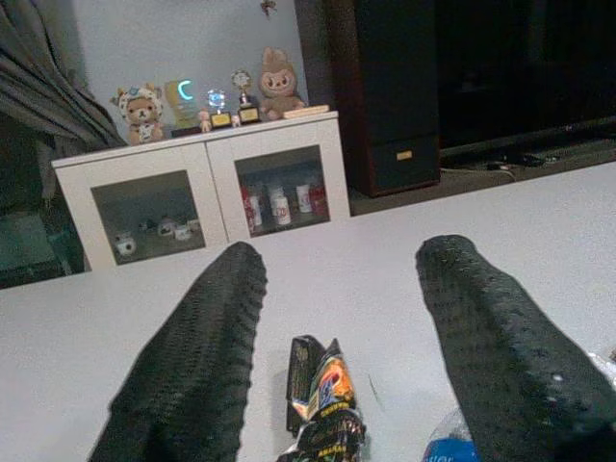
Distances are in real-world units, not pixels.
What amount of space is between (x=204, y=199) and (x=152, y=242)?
0.645ft

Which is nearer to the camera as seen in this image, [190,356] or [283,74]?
[190,356]

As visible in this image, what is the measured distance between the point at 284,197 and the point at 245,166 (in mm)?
152

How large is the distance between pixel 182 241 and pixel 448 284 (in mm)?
1102

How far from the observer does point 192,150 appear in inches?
40.18

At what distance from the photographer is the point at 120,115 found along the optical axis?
1.277 m

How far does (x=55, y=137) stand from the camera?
4.136 ft

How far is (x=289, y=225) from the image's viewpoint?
1176 millimetres

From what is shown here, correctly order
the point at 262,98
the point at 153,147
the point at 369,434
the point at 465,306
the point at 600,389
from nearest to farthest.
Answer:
the point at 600,389 → the point at 465,306 → the point at 369,434 → the point at 153,147 → the point at 262,98

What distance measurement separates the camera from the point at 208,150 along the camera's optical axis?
3.383 feet

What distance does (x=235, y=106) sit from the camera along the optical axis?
1.322 metres

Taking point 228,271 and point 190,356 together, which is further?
point 228,271

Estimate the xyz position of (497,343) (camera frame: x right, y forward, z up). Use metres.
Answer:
(0.031, 0.066, -0.019)

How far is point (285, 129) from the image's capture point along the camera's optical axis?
106.1 centimetres

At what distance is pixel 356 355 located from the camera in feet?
1.110

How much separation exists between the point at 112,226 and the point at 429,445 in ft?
3.415

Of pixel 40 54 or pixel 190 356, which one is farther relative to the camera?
pixel 40 54

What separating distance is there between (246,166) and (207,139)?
0.123 metres

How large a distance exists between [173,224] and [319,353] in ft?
2.870

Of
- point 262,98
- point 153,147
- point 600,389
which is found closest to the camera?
point 600,389

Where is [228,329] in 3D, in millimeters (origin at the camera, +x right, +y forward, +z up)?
(-14, 70, -18)

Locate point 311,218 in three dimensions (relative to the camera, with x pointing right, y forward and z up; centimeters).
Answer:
(0.4, 119.7, 2.8)

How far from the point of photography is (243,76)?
1280 mm
